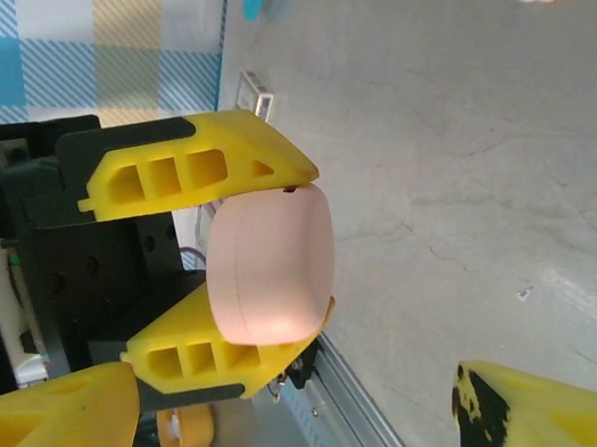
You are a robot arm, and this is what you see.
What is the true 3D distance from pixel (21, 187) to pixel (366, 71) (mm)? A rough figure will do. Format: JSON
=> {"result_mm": 268}
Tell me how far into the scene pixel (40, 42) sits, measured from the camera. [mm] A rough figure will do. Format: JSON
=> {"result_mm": 554}
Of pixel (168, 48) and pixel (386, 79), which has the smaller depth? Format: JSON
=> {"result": "pixel (386, 79)"}
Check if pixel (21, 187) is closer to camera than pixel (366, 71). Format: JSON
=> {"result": true}
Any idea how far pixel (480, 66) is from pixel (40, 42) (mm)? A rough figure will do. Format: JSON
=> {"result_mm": 548}
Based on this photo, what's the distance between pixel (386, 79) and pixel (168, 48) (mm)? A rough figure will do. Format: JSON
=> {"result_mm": 423}
